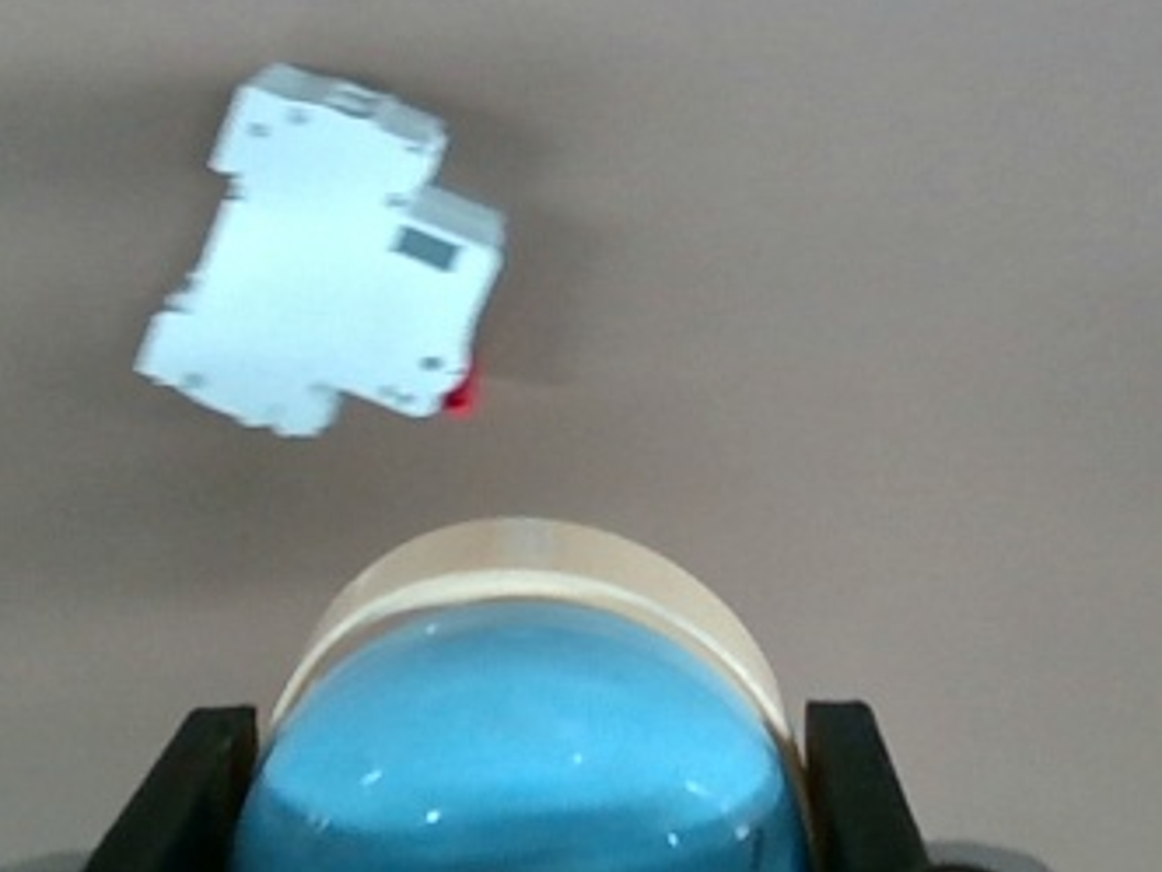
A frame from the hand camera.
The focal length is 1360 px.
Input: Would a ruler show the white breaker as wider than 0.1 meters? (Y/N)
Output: N
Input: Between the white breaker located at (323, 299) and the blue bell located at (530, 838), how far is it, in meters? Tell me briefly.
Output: Best guess: 0.203 meters.
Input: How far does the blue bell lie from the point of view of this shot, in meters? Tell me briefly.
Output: About 0.117 meters from the camera.
